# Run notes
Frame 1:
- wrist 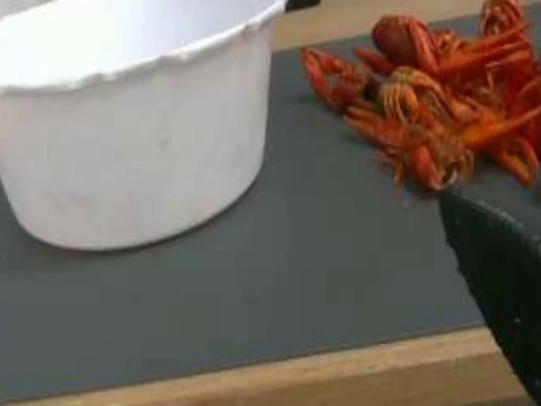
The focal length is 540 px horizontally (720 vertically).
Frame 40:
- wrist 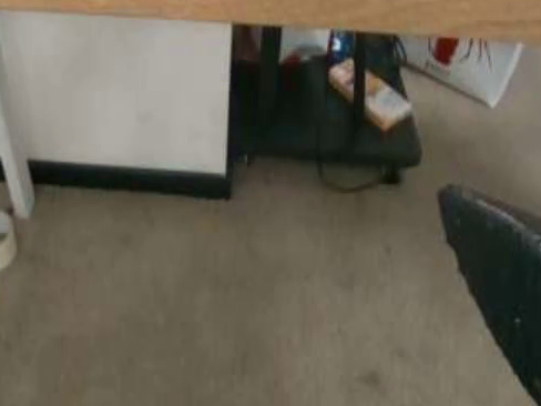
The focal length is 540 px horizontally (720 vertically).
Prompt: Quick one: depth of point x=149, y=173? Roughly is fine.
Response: 44 inches

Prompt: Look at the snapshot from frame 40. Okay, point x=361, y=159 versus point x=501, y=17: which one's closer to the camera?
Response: Point x=501, y=17

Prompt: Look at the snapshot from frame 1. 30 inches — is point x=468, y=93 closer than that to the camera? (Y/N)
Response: Y

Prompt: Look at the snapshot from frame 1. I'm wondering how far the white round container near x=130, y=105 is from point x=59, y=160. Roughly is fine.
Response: 2 inches

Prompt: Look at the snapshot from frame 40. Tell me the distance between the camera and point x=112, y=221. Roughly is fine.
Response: 42 inches

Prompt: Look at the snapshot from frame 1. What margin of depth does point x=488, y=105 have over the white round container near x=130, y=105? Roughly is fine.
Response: 5 inches

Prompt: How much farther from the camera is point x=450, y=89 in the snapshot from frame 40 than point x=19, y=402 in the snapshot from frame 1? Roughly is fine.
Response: 50 inches

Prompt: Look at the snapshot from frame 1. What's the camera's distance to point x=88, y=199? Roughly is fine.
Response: 13 inches

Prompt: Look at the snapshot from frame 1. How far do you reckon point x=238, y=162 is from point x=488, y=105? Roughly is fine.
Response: 8 inches

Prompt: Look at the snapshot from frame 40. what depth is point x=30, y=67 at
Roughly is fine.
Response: 40 inches

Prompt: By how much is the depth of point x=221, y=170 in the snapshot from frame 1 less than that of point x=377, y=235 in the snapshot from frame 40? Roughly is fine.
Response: 33 inches

